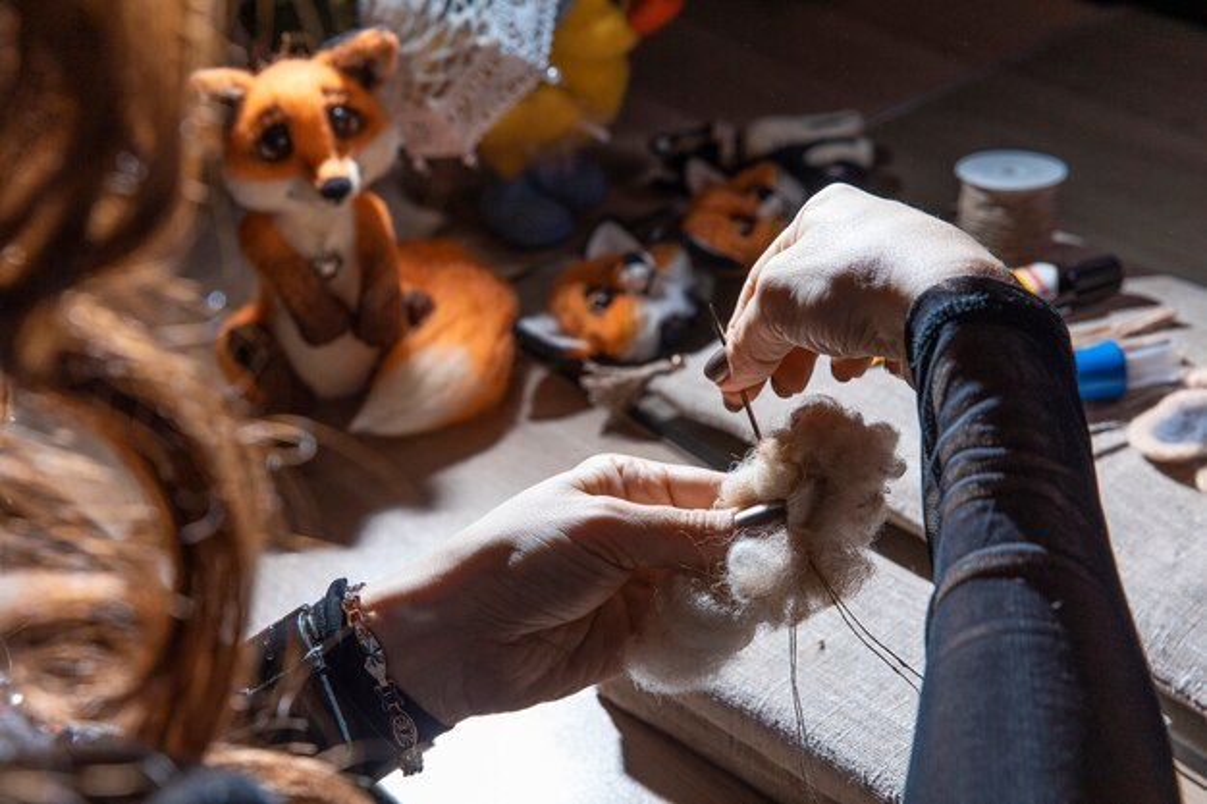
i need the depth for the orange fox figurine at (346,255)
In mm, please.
Somewhere near 1189 mm.

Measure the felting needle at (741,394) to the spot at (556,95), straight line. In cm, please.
Estimated: 51.7 cm.

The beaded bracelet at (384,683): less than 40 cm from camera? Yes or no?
no

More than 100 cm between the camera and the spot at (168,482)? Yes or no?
no

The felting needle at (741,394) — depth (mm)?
The depth is 874 mm.

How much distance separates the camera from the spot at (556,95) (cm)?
The camera is 134.5 cm from the spot at (556,95).

